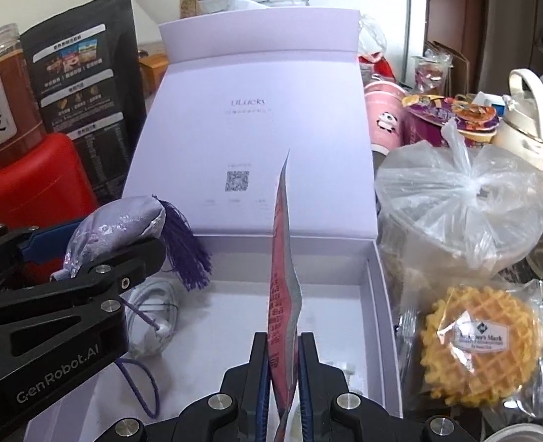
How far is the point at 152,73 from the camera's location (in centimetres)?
42.7

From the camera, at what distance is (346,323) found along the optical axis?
0.23 m

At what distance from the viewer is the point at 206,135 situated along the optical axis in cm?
27.0

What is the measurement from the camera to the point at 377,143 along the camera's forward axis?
1.130 ft

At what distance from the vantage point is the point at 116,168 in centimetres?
30.0

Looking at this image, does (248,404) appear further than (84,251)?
No

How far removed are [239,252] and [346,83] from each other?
0.20 m

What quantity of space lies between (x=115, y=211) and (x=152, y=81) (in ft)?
1.27

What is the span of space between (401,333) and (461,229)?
0.08m

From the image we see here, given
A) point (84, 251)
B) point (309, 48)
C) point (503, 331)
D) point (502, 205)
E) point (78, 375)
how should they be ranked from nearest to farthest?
point (78, 375) → point (84, 251) → point (503, 331) → point (502, 205) → point (309, 48)

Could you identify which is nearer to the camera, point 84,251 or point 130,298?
point 84,251

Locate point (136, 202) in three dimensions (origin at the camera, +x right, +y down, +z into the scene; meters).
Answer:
(-0.068, -0.011, 0.145)

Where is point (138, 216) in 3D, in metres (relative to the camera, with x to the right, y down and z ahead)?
(-0.064, -0.003, 0.139)

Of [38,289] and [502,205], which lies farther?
[502,205]

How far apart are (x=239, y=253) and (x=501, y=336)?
206 mm

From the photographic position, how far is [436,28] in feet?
8.49

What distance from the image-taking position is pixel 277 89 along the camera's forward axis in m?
0.28

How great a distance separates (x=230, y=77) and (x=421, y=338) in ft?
0.98

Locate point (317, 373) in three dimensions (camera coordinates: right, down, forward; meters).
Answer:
(0.014, 0.046, 0.084)

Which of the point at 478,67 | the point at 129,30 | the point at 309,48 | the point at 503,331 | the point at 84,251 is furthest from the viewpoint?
the point at 478,67

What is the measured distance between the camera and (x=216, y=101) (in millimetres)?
286

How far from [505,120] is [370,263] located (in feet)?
0.90

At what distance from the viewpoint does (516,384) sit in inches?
5.11
